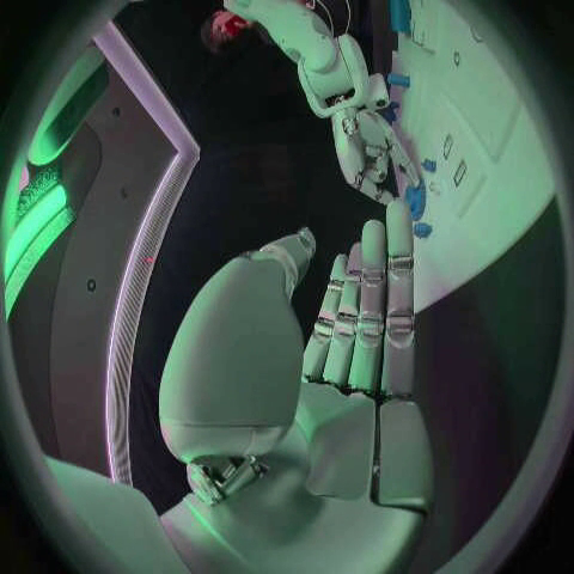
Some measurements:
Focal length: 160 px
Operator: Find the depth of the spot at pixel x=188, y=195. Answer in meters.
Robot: The camera's distance to the spot at pixel x=188, y=195 comes out to 1.31 m.
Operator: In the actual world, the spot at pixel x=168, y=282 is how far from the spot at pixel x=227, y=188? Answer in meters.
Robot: In the real scene, the spot at pixel x=168, y=282 and the spot at pixel x=227, y=188 are separated by 0.80 m, point to point.
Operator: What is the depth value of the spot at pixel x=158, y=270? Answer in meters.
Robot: The distance between the lens and the spot at pixel x=158, y=270 is 1.21 m.
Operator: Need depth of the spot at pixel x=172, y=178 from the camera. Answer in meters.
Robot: In camera coordinates, the spot at pixel x=172, y=178 has a depth of 1.31 m.
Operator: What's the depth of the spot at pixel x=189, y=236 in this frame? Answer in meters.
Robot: The spot at pixel x=189, y=236 sits 1.15 m from the camera.
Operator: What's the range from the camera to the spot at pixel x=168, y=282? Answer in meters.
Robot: The camera's distance to the spot at pixel x=168, y=282 comes out to 1.13 m.
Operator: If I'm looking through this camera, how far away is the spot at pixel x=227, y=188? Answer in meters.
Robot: From where the picture was taken, the spot at pixel x=227, y=188 is about 1.12 m away.
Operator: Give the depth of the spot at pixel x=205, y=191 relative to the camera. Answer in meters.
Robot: The spot at pixel x=205, y=191 has a depth from the camera of 1.22 m.
